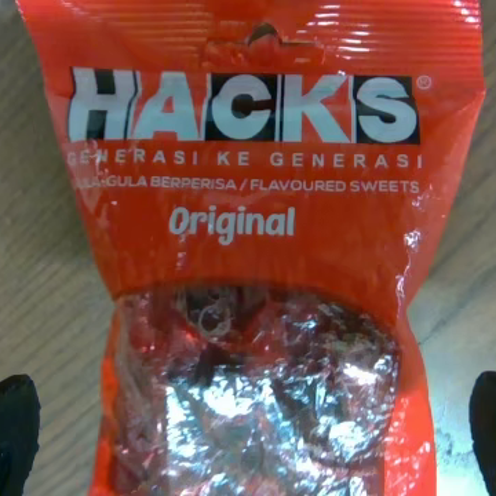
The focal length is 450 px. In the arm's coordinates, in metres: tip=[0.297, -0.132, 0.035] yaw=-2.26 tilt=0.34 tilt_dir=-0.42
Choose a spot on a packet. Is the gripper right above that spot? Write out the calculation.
Packet: at (266, 119)
Going straight down, the gripper lands at: (252, 385)
Error right in the picture ≈ 0.003 m
Error up in the picture ≈ 0.063 m
Picture right, in the arm's axes = (cos(yaw), sin(yaw)) = (cos(-2.26), sin(-2.26)) = (-0.636, -0.772)
Picture up, in the arm's axes = (-sin(yaw), cos(yaw)) = (0.772, -0.636)
Move = error right × picture right + error up × picture up = 0.003 × (-0.636, -0.772) + 0.063 × (0.772, -0.636) = (0.047, -0.042) m
New position = tip + move = (0.297, -0.132) + (0.047, -0.042) = (0.344, -0.174) m
Distance to move = √(0.047² + (-0.042)²) = 0.063 m
Lined up (within 0.02 m)? 0.063 ≥ 0.02, so no
